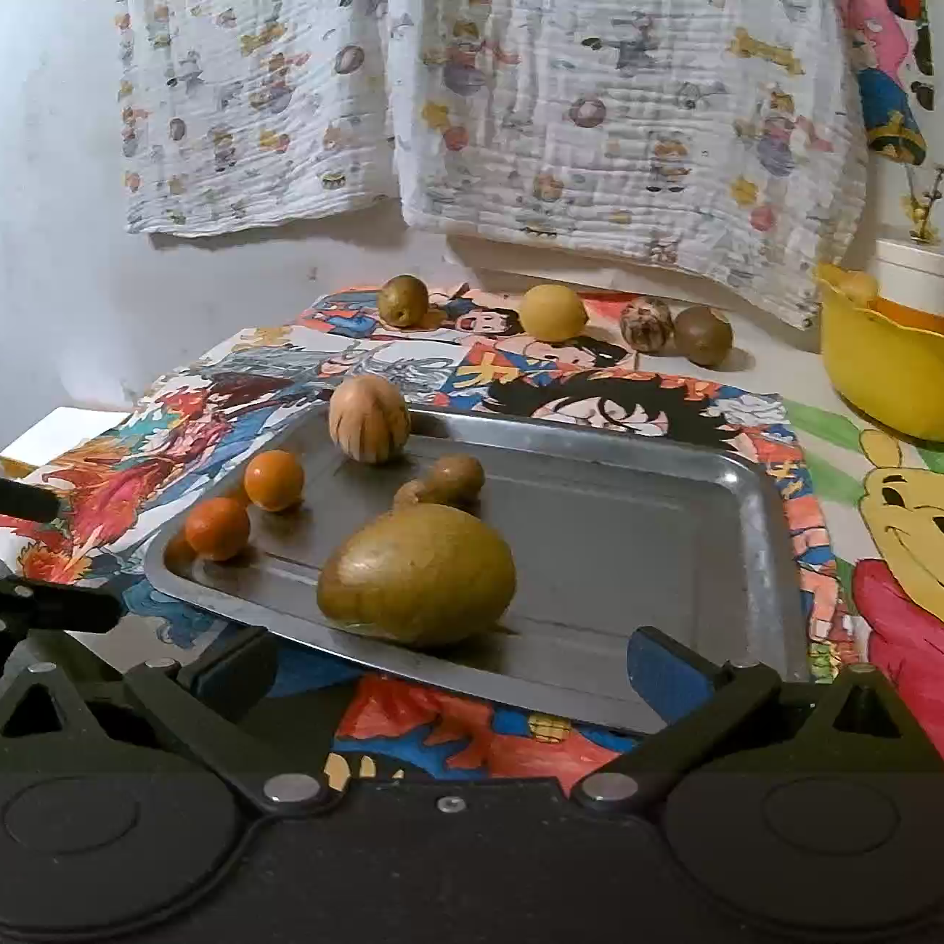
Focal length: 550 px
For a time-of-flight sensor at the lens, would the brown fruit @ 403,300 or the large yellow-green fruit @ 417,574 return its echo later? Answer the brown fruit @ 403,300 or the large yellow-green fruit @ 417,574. the brown fruit
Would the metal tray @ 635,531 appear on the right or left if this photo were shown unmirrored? right
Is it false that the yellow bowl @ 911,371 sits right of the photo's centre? no
